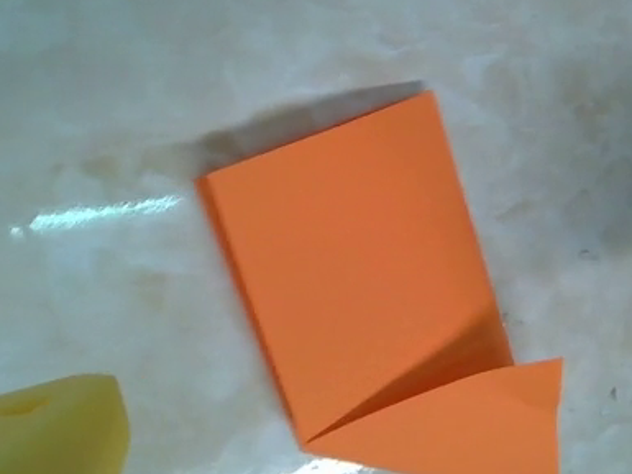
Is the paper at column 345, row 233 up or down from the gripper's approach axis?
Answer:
down
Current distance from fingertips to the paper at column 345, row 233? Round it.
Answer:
14 cm
